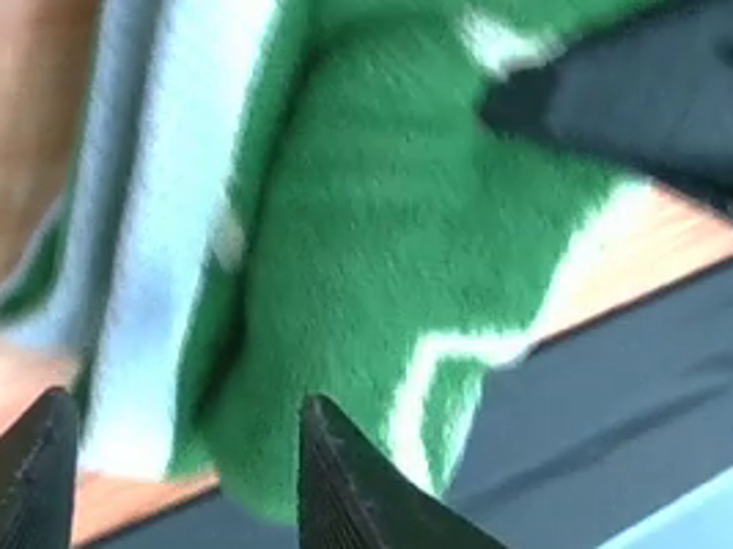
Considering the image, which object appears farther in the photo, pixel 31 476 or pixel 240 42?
pixel 240 42

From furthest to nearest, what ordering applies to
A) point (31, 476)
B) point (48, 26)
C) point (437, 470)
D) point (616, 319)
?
point (616, 319) → point (437, 470) → point (48, 26) → point (31, 476)

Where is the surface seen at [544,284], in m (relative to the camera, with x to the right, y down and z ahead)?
(0.027, 0.002, 0.174)

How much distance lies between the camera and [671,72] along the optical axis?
15.2cm

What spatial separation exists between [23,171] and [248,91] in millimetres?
37

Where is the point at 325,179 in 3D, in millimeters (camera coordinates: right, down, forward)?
(-6, -14, 159)

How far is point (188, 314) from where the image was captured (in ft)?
0.54

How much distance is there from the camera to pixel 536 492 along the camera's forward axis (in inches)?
13.41

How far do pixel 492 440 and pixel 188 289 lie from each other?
0.536 feet

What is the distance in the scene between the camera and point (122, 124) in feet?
0.51

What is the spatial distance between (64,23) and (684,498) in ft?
1.14

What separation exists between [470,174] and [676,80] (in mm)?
31

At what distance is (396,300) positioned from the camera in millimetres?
163

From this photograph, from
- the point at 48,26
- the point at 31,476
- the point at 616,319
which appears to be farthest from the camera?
the point at 616,319

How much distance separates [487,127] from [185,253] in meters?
0.05

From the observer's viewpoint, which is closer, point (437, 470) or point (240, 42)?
point (240, 42)

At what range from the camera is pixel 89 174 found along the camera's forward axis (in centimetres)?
15.6

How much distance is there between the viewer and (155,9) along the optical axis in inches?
5.84

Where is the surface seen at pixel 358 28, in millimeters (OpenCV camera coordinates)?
(-2, -35, 155)

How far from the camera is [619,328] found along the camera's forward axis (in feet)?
1.04

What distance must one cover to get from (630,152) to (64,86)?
3.26 inches

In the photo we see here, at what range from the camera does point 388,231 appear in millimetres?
161

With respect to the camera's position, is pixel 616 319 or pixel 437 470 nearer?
pixel 437 470
